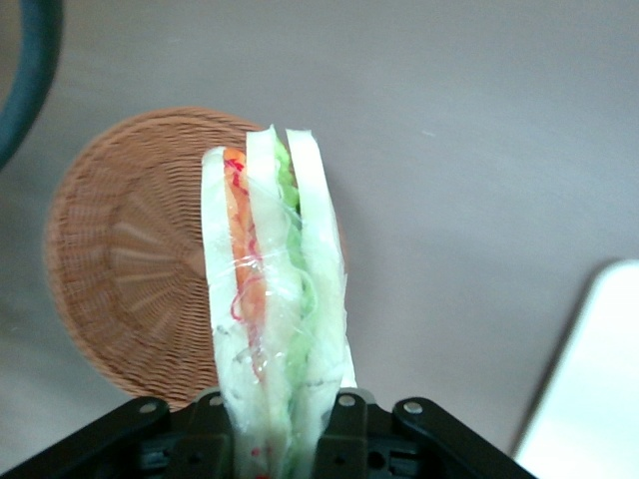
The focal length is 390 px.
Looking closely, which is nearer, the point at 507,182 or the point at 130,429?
the point at 130,429

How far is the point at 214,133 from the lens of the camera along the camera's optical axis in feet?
1.133

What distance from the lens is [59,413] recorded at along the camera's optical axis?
18.43 inches

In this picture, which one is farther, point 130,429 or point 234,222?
point 234,222

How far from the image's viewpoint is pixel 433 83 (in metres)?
0.359

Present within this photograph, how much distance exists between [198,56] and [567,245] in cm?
40.3

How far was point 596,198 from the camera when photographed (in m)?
0.358

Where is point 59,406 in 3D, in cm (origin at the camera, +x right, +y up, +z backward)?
(-31.9, -19.6, -46.7)

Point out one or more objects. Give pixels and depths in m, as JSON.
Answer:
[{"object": "sandwich", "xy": [271, 300], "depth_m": 0.120}]

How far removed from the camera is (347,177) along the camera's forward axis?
38.2 cm

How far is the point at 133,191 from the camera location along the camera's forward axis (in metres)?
0.396

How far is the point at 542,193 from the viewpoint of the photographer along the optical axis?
1.191 feet

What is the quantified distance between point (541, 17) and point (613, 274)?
0.245 metres

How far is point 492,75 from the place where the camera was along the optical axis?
0.352 metres

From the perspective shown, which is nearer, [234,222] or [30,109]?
[234,222]

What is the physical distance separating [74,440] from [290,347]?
0.194 feet

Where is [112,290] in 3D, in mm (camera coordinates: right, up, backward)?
(-225, -50, -414)

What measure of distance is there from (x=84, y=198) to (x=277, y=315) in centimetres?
34.2
